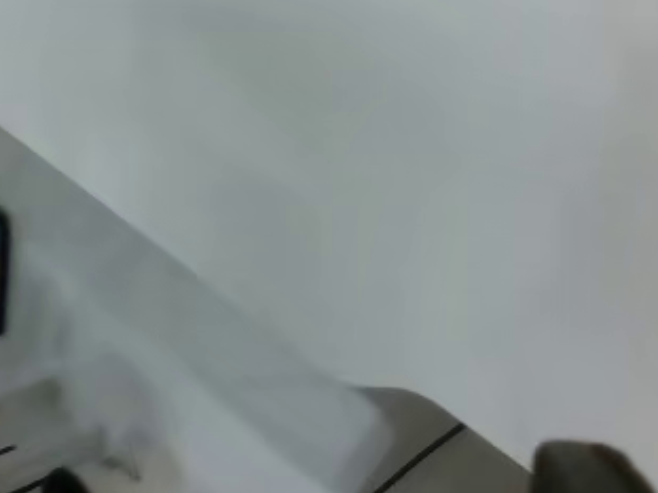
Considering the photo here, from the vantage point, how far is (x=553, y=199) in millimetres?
522

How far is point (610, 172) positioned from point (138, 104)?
0.937 feet

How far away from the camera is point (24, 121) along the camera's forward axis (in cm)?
77.5

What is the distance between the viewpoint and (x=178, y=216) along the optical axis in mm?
693

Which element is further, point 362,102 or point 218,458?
point 218,458

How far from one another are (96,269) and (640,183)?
2.215 feet

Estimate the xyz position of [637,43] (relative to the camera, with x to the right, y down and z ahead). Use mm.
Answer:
(110, -74, 477)

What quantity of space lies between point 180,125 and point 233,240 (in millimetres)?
67

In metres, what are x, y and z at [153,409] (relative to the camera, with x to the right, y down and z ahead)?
(-0.146, 0.136, 1.071)

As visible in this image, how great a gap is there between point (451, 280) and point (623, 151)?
10.6 cm

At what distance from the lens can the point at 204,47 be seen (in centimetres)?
64.0

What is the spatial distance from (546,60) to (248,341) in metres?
0.526

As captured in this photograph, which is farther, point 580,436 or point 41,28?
point 41,28

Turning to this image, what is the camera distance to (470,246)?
1.829ft

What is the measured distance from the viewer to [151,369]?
3.481 ft

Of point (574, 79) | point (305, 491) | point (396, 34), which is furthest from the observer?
point (305, 491)

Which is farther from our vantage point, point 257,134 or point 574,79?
point 257,134

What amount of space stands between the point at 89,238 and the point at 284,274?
0.478m

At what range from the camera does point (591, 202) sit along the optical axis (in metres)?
0.510

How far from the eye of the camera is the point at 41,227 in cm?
113.6

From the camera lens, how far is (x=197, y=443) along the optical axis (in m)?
1.038

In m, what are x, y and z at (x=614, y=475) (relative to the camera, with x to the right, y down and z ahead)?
(0.025, 0.020, 0.120)

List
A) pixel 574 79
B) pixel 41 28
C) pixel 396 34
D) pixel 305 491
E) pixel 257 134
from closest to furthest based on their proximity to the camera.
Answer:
pixel 574 79
pixel 396 34
pixel 257 134
pixel 41 28
pixel 305 491
